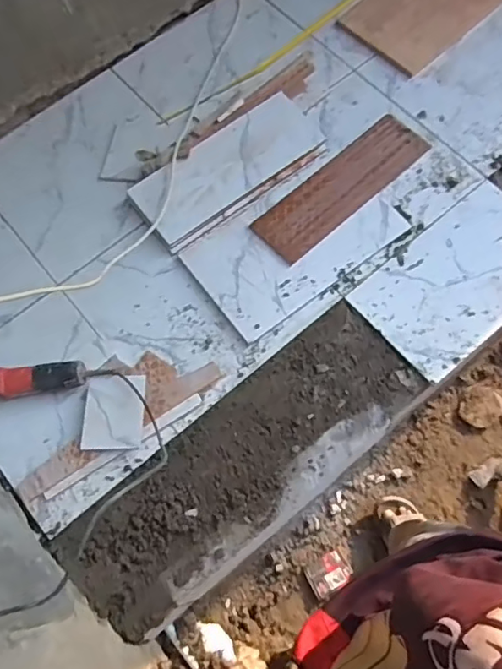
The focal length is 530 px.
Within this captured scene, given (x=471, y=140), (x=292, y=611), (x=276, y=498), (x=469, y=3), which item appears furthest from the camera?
(x=469, y=3)

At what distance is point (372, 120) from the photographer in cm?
149.3

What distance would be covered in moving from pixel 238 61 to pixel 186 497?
48.92 inches

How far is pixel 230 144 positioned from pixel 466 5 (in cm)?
84.8

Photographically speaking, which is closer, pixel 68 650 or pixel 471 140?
pixel 68 650

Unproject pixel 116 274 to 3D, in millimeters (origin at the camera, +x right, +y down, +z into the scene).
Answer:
(-336, -147, 1392)

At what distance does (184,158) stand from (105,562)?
0.993 meters

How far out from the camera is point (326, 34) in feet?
5.226

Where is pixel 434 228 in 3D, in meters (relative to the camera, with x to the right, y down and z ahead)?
(0.466, -0.266, 1.326)

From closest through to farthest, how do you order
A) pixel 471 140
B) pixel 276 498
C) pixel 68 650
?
pixel 68 650, pixel 276 498, pixel 471 140

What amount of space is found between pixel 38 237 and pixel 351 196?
0.825m

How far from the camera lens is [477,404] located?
139.4 cm

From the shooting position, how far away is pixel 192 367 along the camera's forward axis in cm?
125.8

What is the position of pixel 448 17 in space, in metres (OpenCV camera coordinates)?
(0.583, -0.930, 1.574)

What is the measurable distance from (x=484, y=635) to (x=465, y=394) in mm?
1241

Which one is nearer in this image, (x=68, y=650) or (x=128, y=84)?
(x=68, y=650)

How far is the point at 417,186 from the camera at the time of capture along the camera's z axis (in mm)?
1375

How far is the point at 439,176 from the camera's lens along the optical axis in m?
1.378

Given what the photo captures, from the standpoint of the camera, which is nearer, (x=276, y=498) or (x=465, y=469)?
(x=276, y=498)

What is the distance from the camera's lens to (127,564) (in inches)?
44.15

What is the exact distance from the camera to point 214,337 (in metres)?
1.284

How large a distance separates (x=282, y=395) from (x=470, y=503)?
571 mm

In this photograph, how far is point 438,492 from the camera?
4.353 ft
